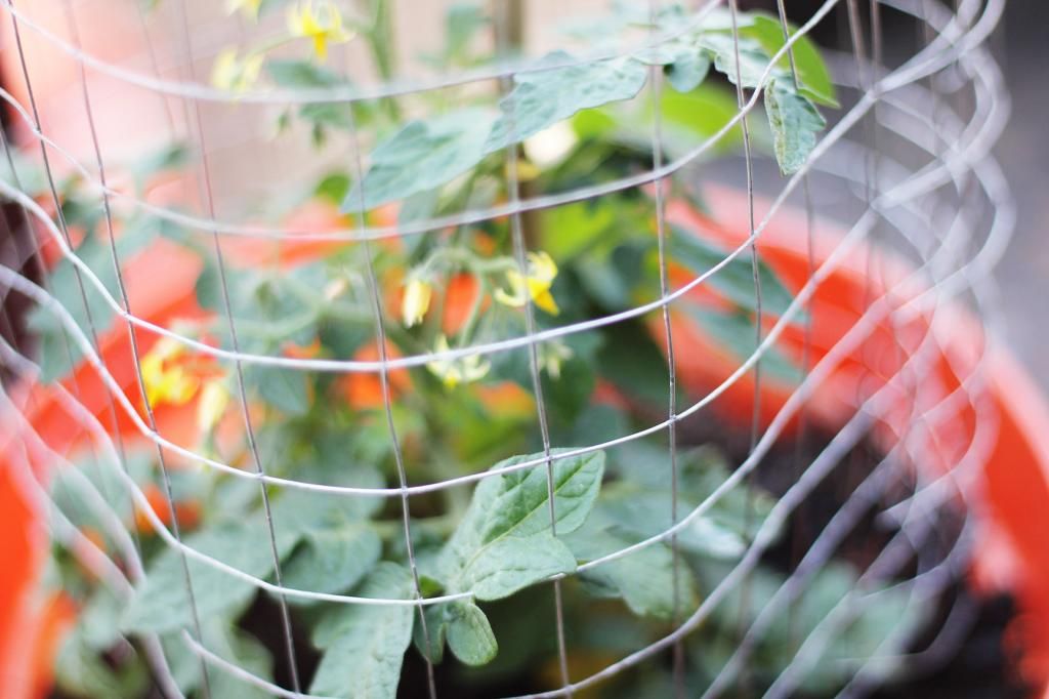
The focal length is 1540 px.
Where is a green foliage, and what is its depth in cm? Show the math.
Position in the image: (519, 527)
Edges: (448, 590), (601, 453)
Span in the image = √((601 - 448)² + (590 - 453)²) = 205 px
Physical span ≈ 6.8 cm
Depth = focal length × physical span / span in the image = 1540 × 6.8 / 205 = 51.1 cm
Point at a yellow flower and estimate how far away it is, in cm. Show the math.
Position in the image: (167, 375)
Edges: (158, 342), (176, 404)
Span in the image = √((176 - 158)² + (404 - 342)²) = 65 px
Physical span ≈ 2.5 cm
Depth = focal length × physical span / span in the image = 1540 × 2.5 / 65 = 59.2 cm
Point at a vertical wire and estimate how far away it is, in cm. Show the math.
Position in the image: (387, 388)
Edges: (377, 5), (434, 698)
Span in the image = √((434 - 377)² + (698 - 5)²) = 695 px
Physical span ≈ 21.6 cm
Depth = focal length × physical span / span in the image = 1540 × 21.6 / 695 = 47.9 cm
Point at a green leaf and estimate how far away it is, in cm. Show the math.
Position in the image: (489, 130)
Edges: (342, 206), (640, 60)
Span in the image = √((640 - 342)² + (206 - 60)²) = 332 px
Physical span ≈ 11.3 cm
Depth = focal length × physical span / span in the image = 1540 × 11.3 / 332 = 52.4 cm
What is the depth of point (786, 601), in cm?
67.5
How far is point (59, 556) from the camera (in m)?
0.670
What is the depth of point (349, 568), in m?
0.555
